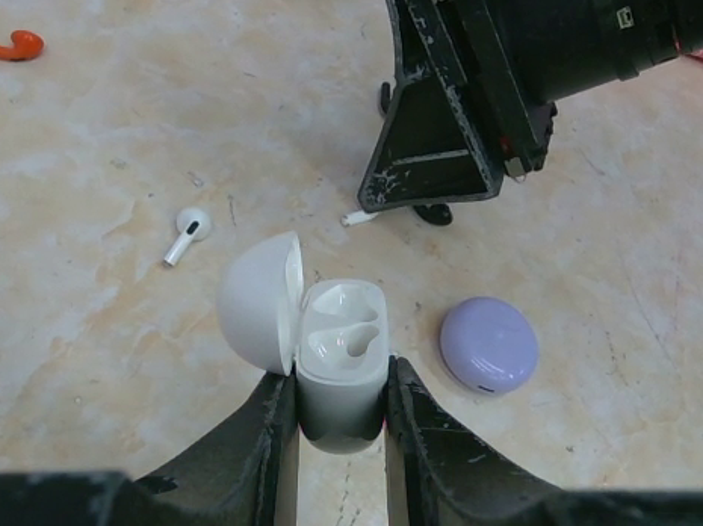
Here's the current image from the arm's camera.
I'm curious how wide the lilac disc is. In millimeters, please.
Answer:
My estimate is 49 millimeters.
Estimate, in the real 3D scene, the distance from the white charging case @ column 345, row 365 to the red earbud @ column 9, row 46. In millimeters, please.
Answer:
Around 300 millimeters.
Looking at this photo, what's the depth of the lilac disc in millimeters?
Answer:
Estimated at 281 millimeters.
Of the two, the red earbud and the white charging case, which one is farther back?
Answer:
That would be the red earbud.
